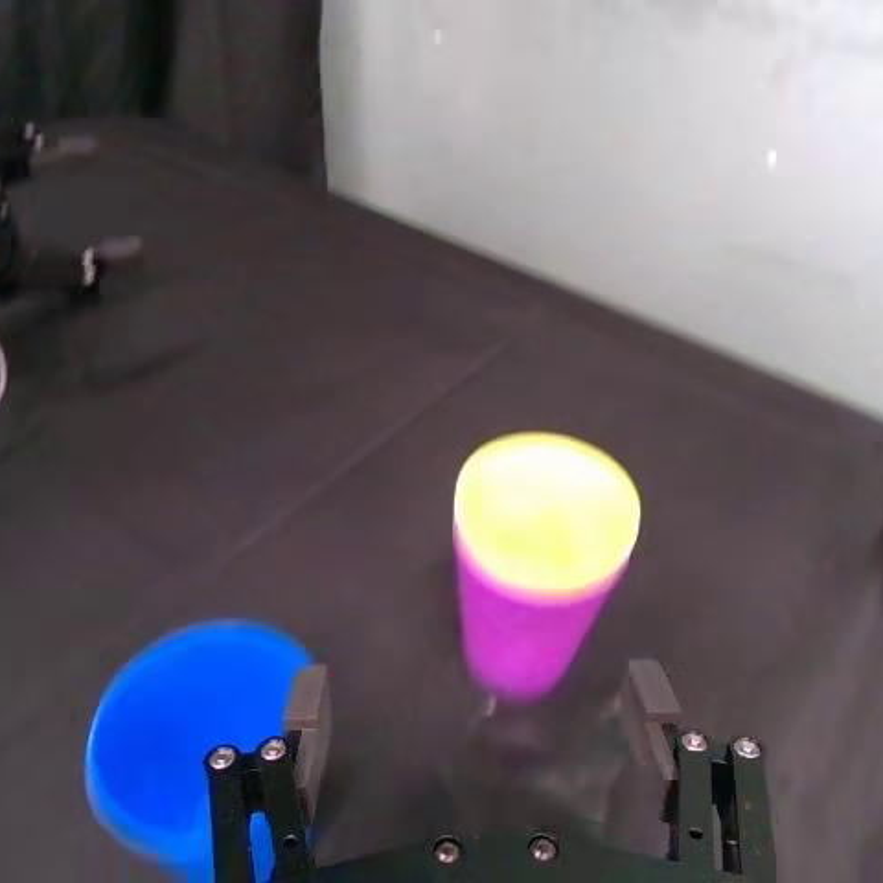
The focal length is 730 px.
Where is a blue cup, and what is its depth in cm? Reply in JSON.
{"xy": [205, 688], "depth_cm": 23.3}
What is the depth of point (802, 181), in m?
0.65
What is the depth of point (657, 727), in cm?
15.7
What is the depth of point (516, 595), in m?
0.24
